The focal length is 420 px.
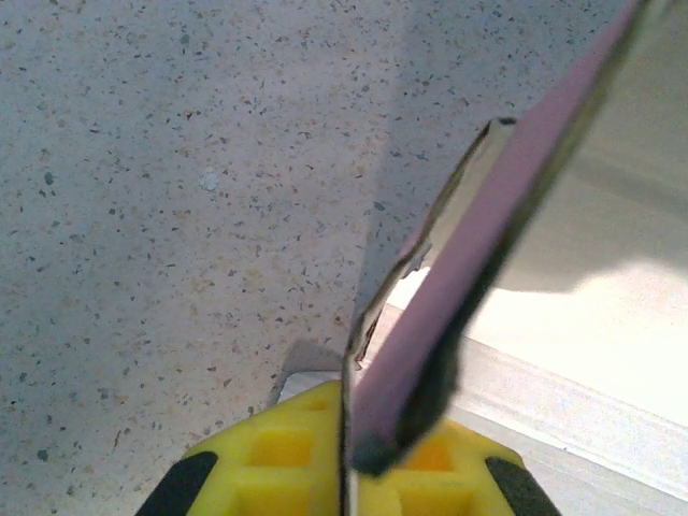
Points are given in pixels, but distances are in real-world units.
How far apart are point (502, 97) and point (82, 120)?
190 mm

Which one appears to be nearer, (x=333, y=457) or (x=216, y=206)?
(x=333, y=457)

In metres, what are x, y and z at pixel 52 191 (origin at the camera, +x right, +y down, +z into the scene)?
(-0.118, -0.027, 0.168)

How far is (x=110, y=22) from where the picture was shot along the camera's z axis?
7.42 inches

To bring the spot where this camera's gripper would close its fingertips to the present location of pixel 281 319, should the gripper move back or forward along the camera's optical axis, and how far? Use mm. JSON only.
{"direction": "forward", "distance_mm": 72}

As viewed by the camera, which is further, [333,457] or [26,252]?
[26,252]

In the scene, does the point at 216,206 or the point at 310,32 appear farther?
the point at 310,32

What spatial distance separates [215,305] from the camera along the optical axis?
0.537 ft

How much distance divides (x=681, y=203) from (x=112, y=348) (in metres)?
0.253

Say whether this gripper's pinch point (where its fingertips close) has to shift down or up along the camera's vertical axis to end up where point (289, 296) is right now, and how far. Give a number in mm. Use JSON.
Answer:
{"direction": "up", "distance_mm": 19}

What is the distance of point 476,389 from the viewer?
0.166 m

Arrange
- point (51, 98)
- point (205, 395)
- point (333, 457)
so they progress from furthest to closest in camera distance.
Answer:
point (51, 98) → point (205, 395) → point (333, 457)

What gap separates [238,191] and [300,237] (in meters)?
0.033

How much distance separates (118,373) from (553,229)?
0.189 meters

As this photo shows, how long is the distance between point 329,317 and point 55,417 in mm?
105

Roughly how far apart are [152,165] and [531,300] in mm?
170

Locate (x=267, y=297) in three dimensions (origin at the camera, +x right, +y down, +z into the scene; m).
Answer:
(-0.031, 0.016, 0.167)

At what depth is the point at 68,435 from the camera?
148mm

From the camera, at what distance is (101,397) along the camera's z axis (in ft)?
0.499

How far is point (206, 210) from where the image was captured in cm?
17.3

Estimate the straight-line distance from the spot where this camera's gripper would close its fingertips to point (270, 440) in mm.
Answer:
27

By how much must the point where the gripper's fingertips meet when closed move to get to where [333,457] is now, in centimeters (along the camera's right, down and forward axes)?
(-0.3, -0.4, -3.1)

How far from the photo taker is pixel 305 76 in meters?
0.192

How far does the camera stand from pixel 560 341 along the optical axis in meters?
0.173

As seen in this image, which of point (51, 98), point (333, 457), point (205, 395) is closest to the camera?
point (333, 457)

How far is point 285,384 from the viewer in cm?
16.0

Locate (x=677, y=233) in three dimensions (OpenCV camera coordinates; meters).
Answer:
(0.153, -0.011, 0.189)
